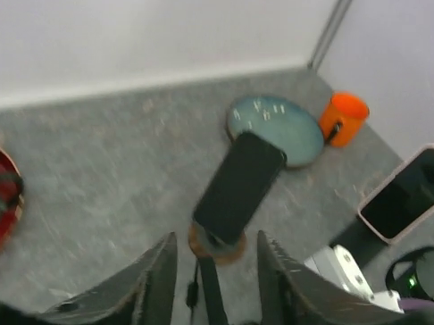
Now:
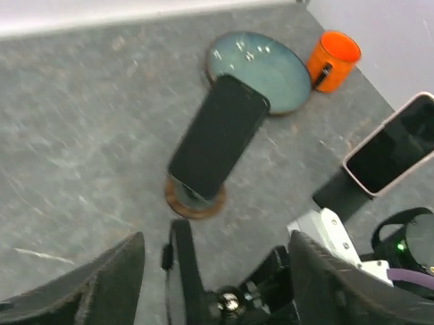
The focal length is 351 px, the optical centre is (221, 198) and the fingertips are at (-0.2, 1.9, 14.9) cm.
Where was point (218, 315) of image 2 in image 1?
out of view
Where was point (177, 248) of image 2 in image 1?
[202, 282]
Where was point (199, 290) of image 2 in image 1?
[223, 319]
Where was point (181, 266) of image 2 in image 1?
[206, 295]
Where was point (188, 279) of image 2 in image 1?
[213, 304]
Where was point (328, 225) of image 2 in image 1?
[341, 260]
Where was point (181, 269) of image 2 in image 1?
[206, 299]
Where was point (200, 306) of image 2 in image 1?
out of view
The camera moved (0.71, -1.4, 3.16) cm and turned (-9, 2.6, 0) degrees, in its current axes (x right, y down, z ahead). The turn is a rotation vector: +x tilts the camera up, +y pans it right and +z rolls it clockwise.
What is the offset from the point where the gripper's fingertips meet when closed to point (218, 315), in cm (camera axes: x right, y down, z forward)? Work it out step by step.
In image 1: out of view, so can't triangulate
Estimated depth: about 26.2 cm
Right of the camera = (x - centre x) * depth / focal length = (218 - 221) * 26.2 / 351 = -0.2 cm
Down from the camera = (y - centre y) * depth / focal length = (315 - 198) * 26.2 / 351 = 8.7 cm
From the fingertips = (right, down, depth) - fingertips = (-0.2, 8.7, 26.2) - (-0.2, 1.9, 14.9) = (0.0, 6.8, 11.3) cm
Would the fingertips close on that exact spot? no
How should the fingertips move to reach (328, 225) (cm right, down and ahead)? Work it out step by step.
In image 1: (341, 260)
Lens distortion: small
Corrected for the turn = (341, 260) rotated by (9, -2.6, 0) degrees = (322, 204)
Parallax in y = 204 - 225 = -21 px
Pixels from centre = 204 - 198 = 6 px
Depth = (focal length * move down - pixels from centre * move ahead) / parallax = (351 * (-1.4) - 6 * 3.16) / (-21) = (-491.4 - 18.96) / (-21) = -510.36 / (-21) = 24.3 cm
Right of the camera = (x - centre x) * depth / focal length = (328 - 221) * 24.3 / 351 = 7.4 cm
Down from the camera = (y - centre y) * depth / focal length = (225 - 198) * 24.3 / 351 = 1.9 cm
From the fingertips = (right, down, depth) - fingertips = (7.4, 1.9, 24.3) - (-0.2, 1.9, 14.9) = (7.6, 0.0, 9.4) cm
Would the fingertips close on that exact spot? no
